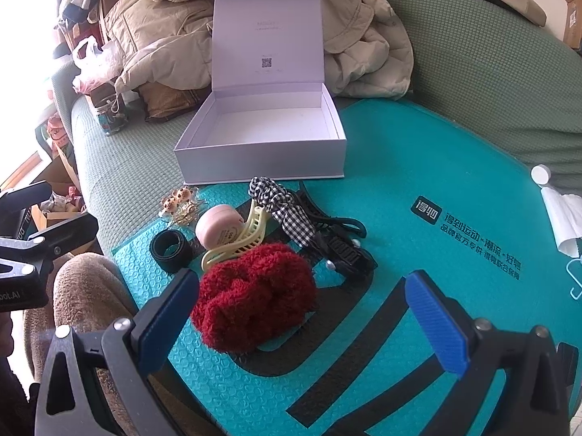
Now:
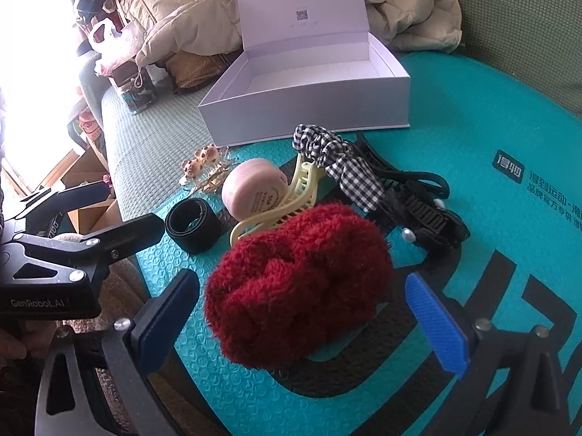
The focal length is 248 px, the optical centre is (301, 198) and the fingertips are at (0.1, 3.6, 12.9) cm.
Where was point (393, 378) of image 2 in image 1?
[321, 365]
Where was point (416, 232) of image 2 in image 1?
[336, 263]
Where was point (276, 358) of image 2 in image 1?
[239, 344]
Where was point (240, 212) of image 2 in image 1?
[209, 244]
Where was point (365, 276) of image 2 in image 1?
[296, 293]
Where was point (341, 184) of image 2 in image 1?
[283, 226]
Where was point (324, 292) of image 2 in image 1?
[269, 302]
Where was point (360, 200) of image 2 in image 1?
[296, 238]
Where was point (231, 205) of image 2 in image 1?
[203, 238]
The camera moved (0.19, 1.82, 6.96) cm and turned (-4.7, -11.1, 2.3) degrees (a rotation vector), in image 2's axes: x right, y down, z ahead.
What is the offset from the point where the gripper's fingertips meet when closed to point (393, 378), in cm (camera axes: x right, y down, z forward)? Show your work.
In image 1: (321, 365)
Lens distortion: too large to triangulate
Depth ≈ 11.3 cm
Right of the camera ≈ 5.6 cm
Down from the camera ≈ 11.0 cm
From the fingertips = (right, down, depth) − fingertips = (5.6, 11.0, 11.3) − (0.1, 3.6, 12.9) = (5.5, 7.4, -1.6) cm
Is that point where the fingertips would close? no
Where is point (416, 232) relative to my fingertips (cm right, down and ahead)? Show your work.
In image 1: (336, 263)
Lens distortion: too large to triangulate
Depth ≈ 15.4 cm
Right of the camera ≈ 7.9 cm
Down from the camera ≈ 2.3 cm
From the fingertips = (right, down, depth) − fingertips = (7.9, 2.3, 15.4) − (0.1, 3.6, 12.9) = (7.8, -1.3, 2.5) cm
Is that point where the fingertips would close? no
